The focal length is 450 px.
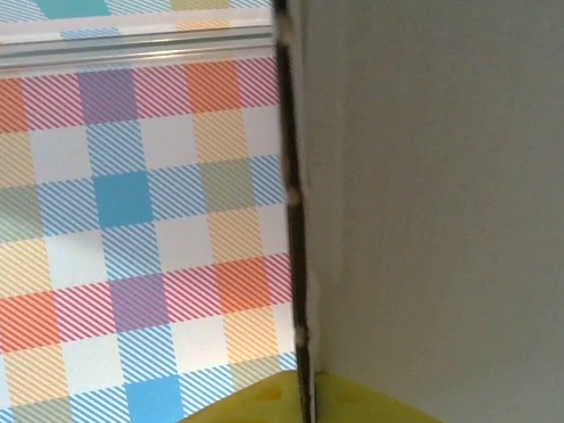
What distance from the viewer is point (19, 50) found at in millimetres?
729

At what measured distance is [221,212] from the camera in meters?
0.778

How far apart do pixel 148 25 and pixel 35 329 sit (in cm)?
51.9

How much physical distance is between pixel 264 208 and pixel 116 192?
0.248 m

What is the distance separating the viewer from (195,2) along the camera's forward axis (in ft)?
2.218

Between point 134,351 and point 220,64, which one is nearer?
point 134,351

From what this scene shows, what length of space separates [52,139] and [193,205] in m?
0.250

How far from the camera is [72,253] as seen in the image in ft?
2.437

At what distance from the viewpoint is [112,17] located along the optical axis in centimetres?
68.8

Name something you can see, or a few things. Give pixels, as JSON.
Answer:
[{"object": "thin card", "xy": [489, 182]}]

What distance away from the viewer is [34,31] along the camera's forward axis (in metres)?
0.696

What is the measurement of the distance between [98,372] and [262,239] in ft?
1.140

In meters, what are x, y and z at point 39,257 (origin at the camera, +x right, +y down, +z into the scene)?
(-0.393, 0.075, 0.736)

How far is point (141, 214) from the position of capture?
761mm

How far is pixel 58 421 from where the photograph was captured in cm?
72.3

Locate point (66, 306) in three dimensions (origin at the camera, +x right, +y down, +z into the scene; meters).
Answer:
(-0.351, 0.155, 0.736)
